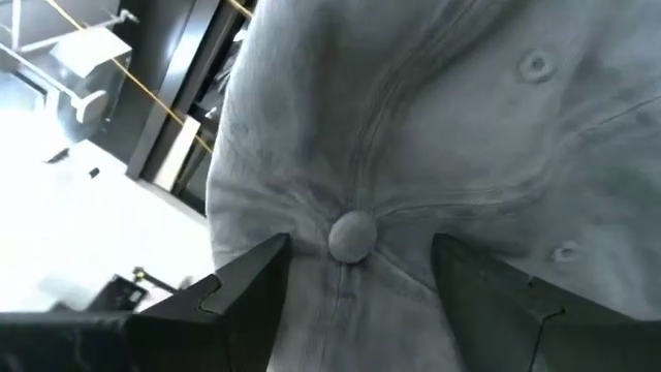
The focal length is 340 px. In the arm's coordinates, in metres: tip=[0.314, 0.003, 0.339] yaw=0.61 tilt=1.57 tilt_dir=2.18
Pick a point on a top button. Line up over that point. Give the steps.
Top button: pixel (352, 235)
Going straight down, the gripper lands at: (364, 247)
Offset right in the image: about 0.002 m
Offset up in the image: about -0.005 m, after correcting for the viewing angle (in raw pixels, the point is above the landing spot)
Image right, in the arm's axes = (cos(yaw), sin(yaw)) = (cos(0.61), sin(0.61)) = (0.820, 0.573)
Image up, in the arm's axes = (-sin(yaw), cos(yaw)) = (-0.573, 0.820)
Move = offset right * image right + offset up * image up = 0.002 * (0.820, 0.573) + (-0.005) * (-0.573, 0.820) = (0.005, -0.003) m
Target = tip + move = (0.314, 0.003) + (0.005, -0.003) = (0.319, 0.000) m
Length of the move = sqrt(0.005^2 + (-0.003)^2) = 0.006 m
Lined up before moving (within 0.02 m)? 0.006 < 0.02, so yes
